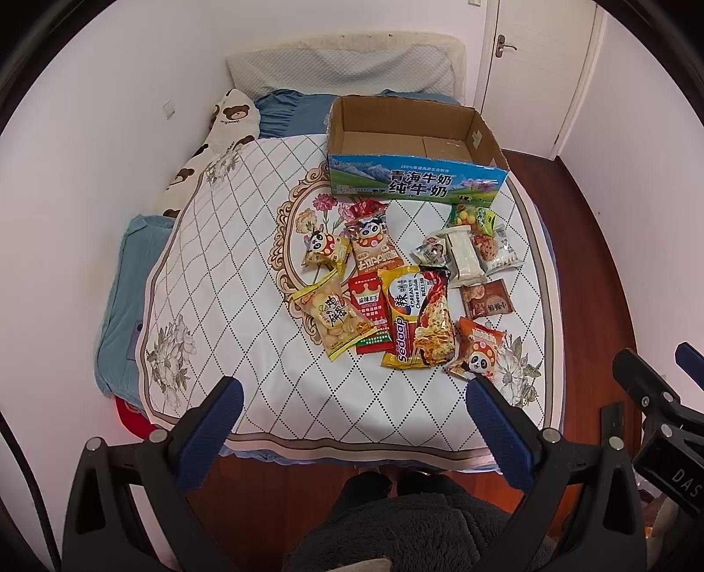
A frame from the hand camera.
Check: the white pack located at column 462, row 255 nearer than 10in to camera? No
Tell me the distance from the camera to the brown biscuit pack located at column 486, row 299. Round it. ~17in
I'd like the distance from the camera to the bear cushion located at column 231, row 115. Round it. ~43in
